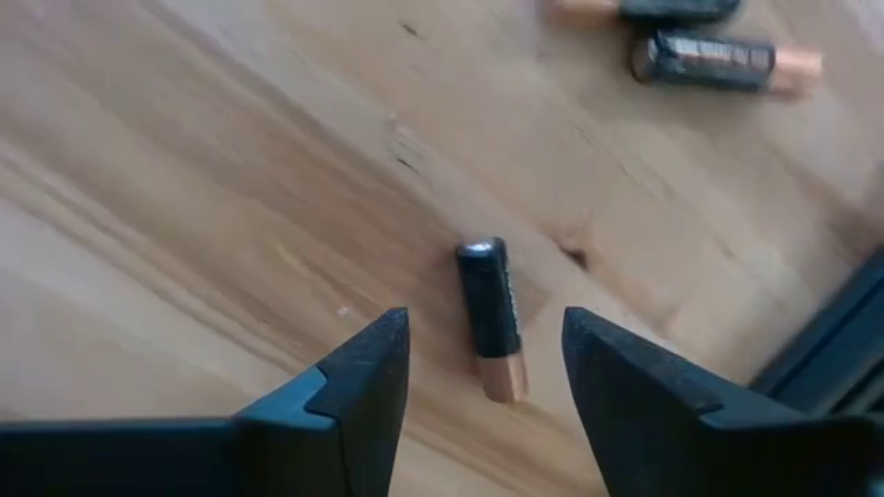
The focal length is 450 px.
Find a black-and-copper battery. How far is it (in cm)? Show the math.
Position in the image: (484, 261)
Opposite edges: (471, 325), (517, 316)
Span in pixels = √((517 − 471)² + (325 − 316)²) = 47 px
Physical span ≈ 1.4 cm
Depth = focal length × physical span ÷ span in pixels = 450 × 1.4 ÷ 47 = 13.4 cm
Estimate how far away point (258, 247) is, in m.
0.121
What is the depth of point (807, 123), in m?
0.141
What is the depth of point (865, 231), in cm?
15.7
